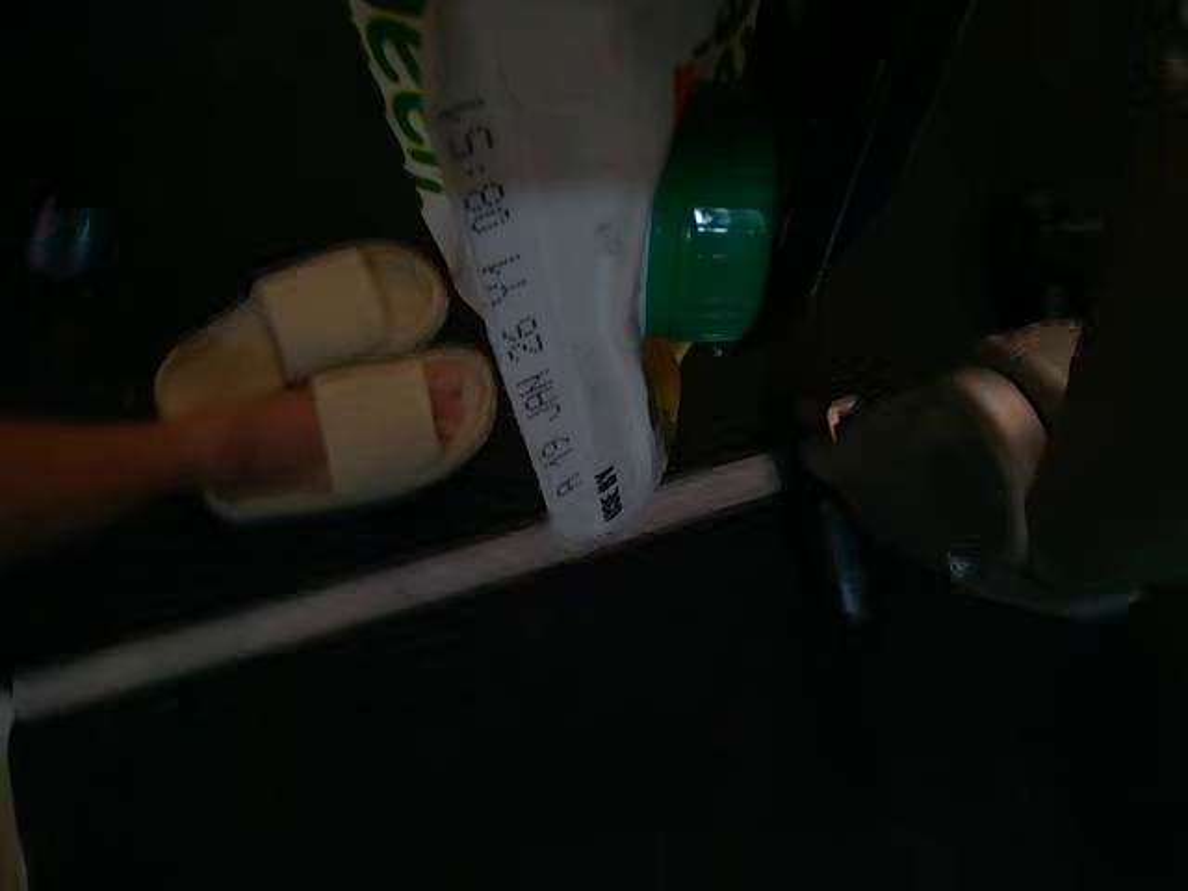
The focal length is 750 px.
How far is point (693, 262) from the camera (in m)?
0.078
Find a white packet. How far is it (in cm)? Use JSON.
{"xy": [529, 258], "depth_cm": 7.0}
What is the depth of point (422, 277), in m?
0.514
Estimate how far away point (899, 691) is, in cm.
54.3
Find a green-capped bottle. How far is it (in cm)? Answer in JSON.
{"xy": [711, 232], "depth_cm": 7.6}
